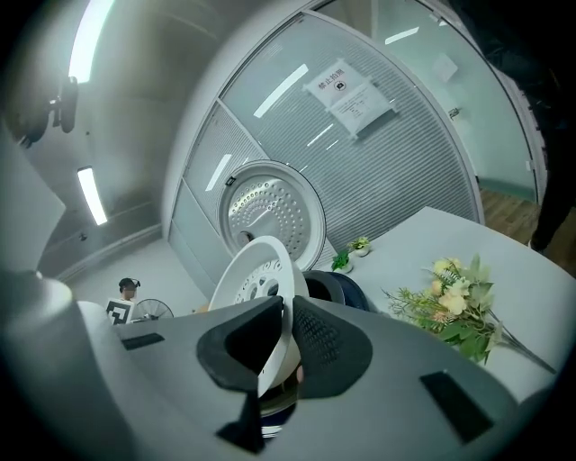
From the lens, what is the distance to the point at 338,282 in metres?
0.188

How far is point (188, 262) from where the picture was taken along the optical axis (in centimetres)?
245.2

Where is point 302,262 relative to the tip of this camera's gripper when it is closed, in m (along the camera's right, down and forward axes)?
(0.042, 0.015, 0.168)

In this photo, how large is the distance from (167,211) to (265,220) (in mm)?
2815

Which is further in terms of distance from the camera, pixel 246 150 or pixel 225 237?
pixel 246 150

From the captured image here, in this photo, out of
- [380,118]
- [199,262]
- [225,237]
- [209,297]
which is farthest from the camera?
[209,297]

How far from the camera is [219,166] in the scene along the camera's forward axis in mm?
1174

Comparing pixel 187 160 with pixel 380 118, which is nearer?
pixel 380 118

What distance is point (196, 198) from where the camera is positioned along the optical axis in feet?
5.002

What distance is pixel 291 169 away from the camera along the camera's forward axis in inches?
9.03

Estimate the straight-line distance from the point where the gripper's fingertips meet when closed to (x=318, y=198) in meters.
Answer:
0.170

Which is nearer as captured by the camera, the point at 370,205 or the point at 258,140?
the point at 370,205

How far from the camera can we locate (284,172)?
9.37 inches

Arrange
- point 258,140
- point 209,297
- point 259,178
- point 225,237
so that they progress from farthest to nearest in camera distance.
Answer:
point 209,297
point 258,140
point 225,237
point 259,178

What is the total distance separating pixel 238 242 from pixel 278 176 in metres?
0.193

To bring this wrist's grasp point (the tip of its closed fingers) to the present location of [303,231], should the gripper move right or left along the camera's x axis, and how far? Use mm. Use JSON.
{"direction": "right", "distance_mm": 42}

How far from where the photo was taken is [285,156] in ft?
2.915

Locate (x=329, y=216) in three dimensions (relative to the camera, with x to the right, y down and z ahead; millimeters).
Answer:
(308, -93, 922)

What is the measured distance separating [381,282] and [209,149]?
5.467 ft

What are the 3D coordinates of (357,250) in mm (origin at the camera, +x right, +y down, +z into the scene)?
(313, 91, 547)

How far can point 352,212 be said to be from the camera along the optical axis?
0.845 m

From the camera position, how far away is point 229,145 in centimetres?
104.2

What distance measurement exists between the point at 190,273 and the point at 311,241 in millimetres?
3438

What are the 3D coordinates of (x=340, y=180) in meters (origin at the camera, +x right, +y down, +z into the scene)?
(0.349, -0.315, 0.803)

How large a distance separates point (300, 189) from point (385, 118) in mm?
849

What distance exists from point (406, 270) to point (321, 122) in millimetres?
897

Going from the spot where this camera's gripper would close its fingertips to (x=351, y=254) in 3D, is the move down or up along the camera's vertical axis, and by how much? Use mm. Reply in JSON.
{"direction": "down", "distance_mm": 64}
